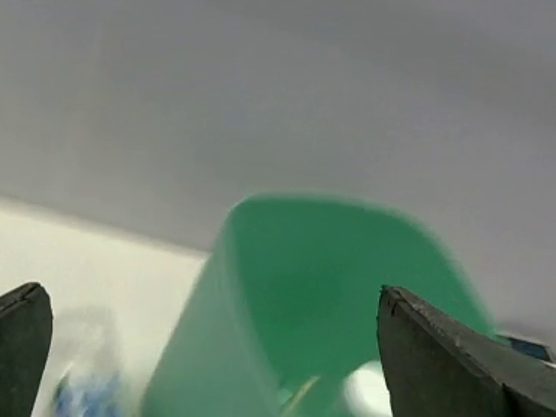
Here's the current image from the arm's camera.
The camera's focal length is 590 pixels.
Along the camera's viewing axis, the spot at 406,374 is 124 mm out.
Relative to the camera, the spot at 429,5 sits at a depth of 539 mm.
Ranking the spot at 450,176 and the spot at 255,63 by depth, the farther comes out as the spot at 450,176.
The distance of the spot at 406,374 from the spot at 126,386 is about 502 mm.
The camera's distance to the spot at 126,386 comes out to 572 mm.
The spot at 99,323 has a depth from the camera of 607 mm.
